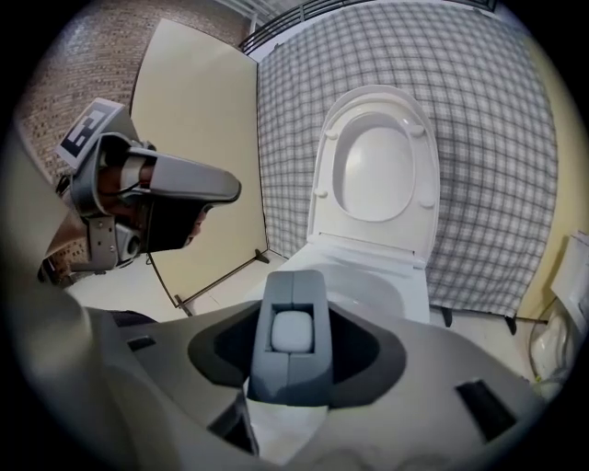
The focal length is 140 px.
**Say the depth of point <292, 215>. Report lengths in cm. Roughly is fine. Say it as you would aloud.**
ninety-four centimetres

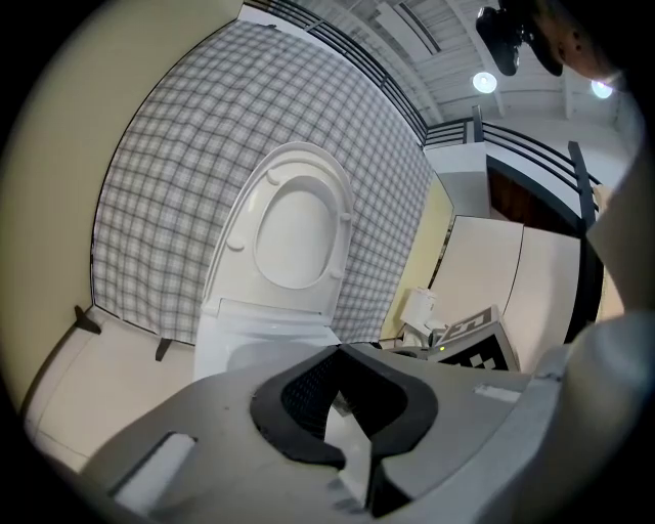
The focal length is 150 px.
**Say the depth of the raised lid @ <295, 219>. Report lengths in cm. Roughly is fine. Say it as you would aloud.**
forty-five centimetres

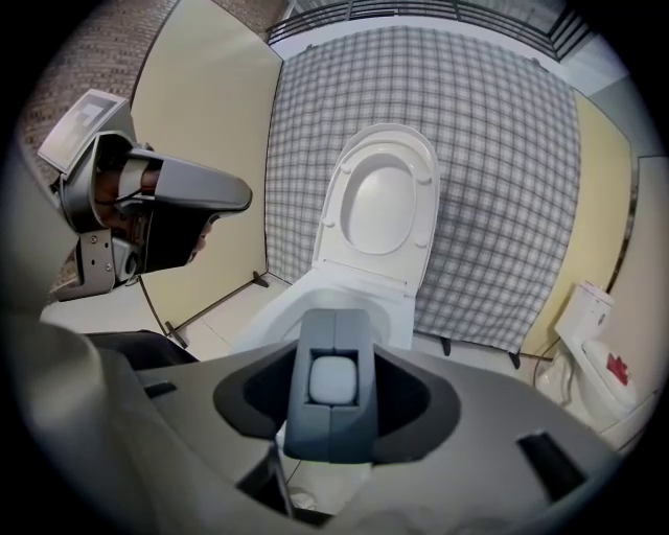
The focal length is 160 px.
**Say the depth of point <213, 262>. Report lengths in cm. Roughly is fine. Say it as you would aloud.**
eighty-two centimetres

